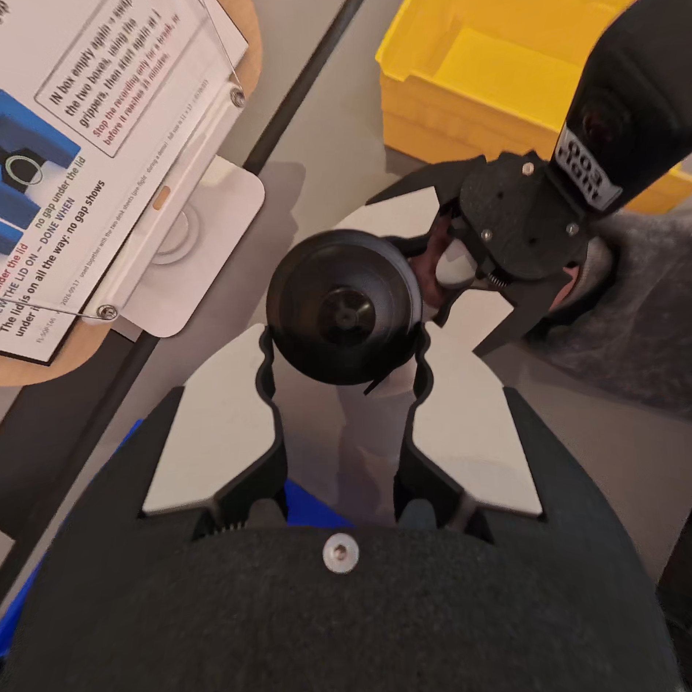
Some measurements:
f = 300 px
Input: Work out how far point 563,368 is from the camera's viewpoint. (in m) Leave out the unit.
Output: 0.315
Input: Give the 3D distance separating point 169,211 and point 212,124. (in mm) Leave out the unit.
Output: 72
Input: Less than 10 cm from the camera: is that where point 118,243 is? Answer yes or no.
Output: no
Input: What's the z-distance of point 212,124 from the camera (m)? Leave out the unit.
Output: 0.222
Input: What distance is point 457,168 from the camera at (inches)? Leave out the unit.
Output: 6.7
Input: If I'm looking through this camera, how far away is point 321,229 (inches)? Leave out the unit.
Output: 13.8
